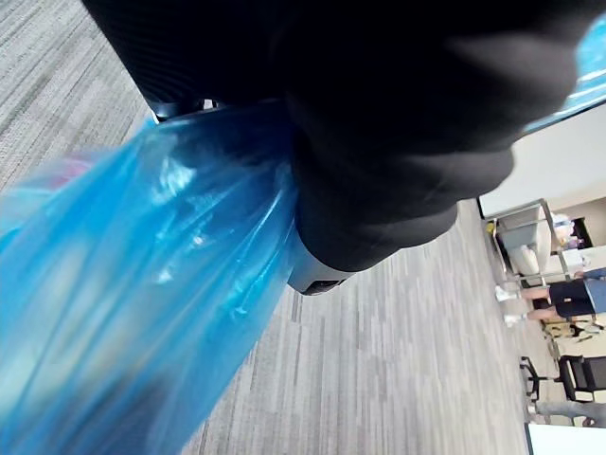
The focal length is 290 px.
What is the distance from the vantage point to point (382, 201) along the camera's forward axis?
0.208 ft

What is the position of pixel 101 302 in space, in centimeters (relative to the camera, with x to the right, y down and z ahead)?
(-6.8, 2.1, 9.4)

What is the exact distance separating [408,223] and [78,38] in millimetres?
919

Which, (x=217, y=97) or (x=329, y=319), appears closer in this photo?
(x=217, y=97)

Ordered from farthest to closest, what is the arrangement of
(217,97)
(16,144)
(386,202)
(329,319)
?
(329,319), (16,144), (217,97), (386,202)

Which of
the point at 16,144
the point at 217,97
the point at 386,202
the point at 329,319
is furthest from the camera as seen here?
the point at 329,319

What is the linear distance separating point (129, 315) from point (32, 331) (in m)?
0.026

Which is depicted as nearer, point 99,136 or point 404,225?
point 404,225

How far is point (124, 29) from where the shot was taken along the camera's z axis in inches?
2.72

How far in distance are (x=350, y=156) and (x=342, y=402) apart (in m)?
1.124

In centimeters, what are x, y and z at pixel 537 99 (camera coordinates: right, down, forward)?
(4.5, -2.7, 5.6)

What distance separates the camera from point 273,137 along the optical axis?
0.271 ft

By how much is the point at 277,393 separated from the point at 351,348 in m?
0.387

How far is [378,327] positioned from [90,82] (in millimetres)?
1282

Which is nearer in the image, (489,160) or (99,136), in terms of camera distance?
(489,160)

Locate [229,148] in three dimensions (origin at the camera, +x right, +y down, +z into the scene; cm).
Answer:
(-2.3, -2.6, 8.3)

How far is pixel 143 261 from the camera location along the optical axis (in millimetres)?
95

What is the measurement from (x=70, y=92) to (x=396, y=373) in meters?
1.483

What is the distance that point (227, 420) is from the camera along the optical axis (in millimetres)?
696

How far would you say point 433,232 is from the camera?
0.323 ft

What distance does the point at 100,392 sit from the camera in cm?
9.3

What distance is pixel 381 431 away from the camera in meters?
1.123

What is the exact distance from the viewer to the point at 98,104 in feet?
2.145
